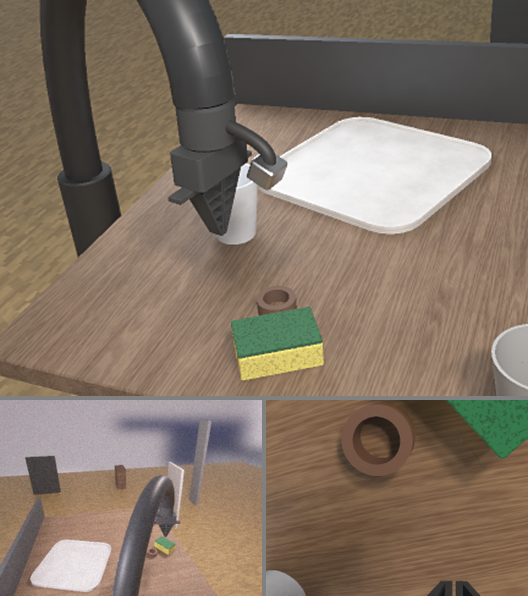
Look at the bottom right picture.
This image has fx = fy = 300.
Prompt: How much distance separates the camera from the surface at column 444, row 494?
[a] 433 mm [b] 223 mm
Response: b

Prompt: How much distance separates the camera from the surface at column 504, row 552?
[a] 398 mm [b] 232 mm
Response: b

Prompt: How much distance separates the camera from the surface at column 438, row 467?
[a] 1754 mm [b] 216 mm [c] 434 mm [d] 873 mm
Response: b

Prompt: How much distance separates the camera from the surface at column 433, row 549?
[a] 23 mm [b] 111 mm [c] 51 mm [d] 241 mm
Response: d

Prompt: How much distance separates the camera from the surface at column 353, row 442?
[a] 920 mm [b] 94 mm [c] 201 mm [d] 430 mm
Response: c

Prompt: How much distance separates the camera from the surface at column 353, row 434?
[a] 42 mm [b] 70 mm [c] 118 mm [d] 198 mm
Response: d

